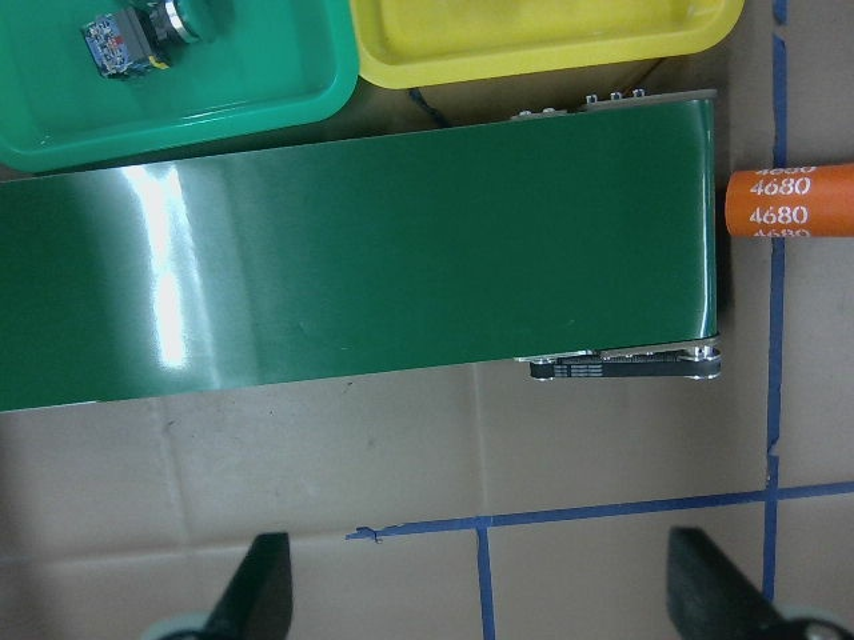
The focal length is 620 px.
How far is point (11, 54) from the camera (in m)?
0.42
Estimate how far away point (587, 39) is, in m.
0.41
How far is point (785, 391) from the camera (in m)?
0.49
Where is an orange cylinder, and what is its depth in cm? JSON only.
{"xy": [795, 200], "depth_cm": 39.5}
